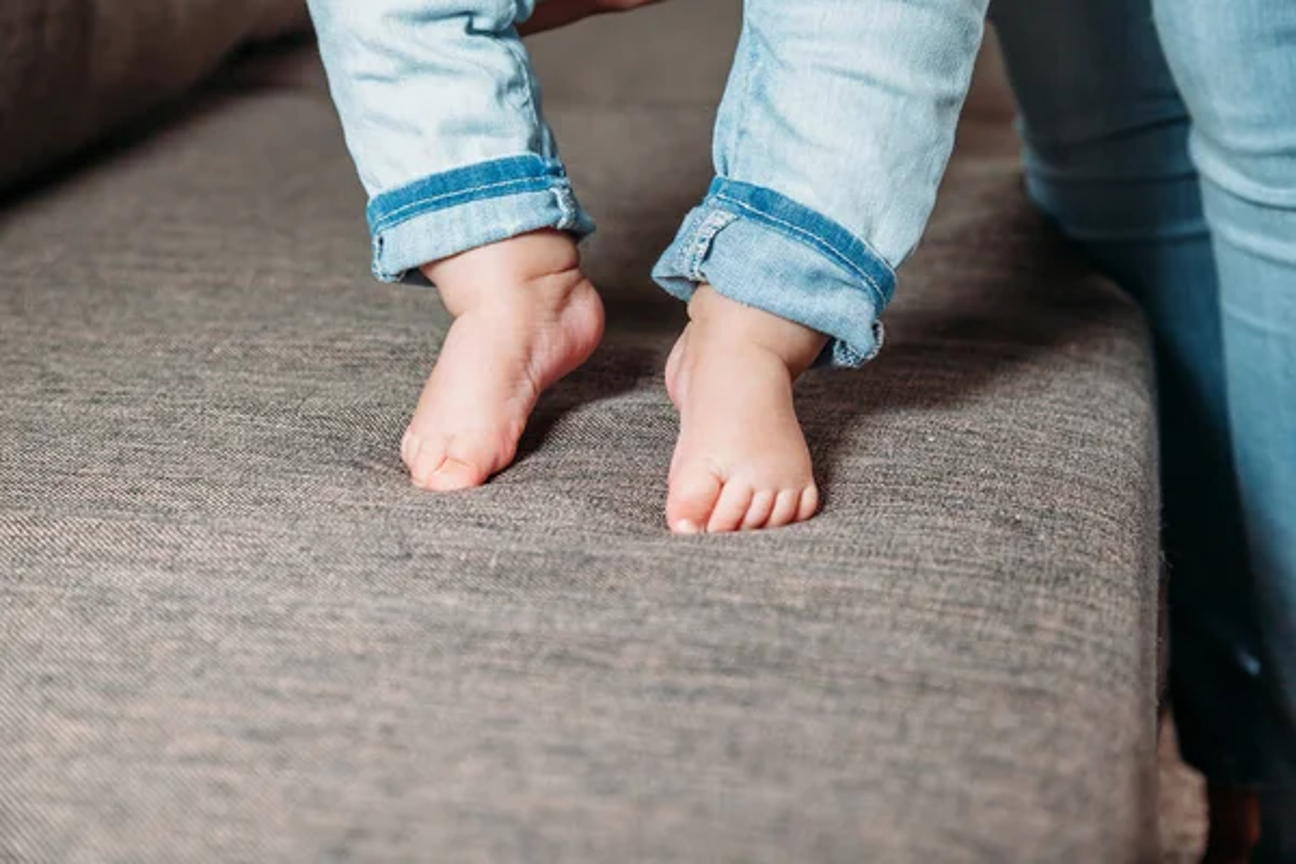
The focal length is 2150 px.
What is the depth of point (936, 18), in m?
0.782
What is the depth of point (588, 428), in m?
0.836
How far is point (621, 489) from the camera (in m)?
0.788
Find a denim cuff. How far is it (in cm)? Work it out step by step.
Location: (783, 266)
Edges: (685, 221), (882, 309)
Apparent span = √((882 - 685)² + (309 - 221)²) = 216 px
Actual span ≈ 8.0 cm
Depth = focal length · actual span / apparent span = 2150 · 8.0 / 216 = 79.6 cm
